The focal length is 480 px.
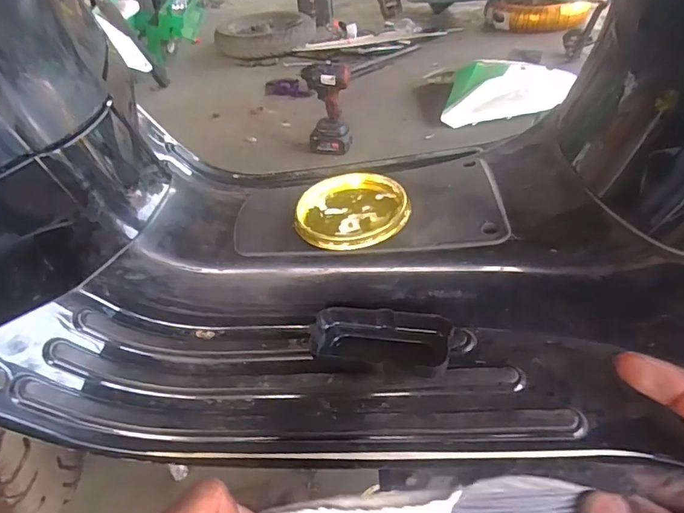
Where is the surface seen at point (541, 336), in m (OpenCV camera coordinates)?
(0.158, 0.064, 0.380)

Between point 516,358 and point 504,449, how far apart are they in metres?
0.076

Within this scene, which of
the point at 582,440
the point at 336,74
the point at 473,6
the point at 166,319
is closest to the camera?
the point at 582,440

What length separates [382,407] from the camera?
35.5 cm

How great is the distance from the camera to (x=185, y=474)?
69.6 centimetres

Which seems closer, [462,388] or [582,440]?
[582,440]

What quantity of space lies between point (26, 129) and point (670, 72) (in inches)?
18.03

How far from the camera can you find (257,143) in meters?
1.531

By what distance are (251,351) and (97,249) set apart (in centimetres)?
15.7

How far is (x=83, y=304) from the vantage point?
40.7 cm

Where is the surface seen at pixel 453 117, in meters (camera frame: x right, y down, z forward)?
(0.339, -0.422, 1.460)

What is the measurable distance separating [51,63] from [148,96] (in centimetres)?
161.3

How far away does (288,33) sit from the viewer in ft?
6.748

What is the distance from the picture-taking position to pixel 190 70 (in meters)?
1.936

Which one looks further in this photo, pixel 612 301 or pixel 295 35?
pixel 295 35

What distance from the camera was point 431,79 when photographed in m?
1.720

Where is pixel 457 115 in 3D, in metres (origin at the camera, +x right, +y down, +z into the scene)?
(0.351, -0.426, 1.457)

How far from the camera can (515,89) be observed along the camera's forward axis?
147.7cm

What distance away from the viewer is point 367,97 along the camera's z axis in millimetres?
1709

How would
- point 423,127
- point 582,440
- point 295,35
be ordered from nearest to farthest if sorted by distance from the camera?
point 582,440, point 423,127, point 295,35

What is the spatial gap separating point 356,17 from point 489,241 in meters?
2.297

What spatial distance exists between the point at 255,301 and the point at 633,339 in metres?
0.303

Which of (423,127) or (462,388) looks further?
(423,127)
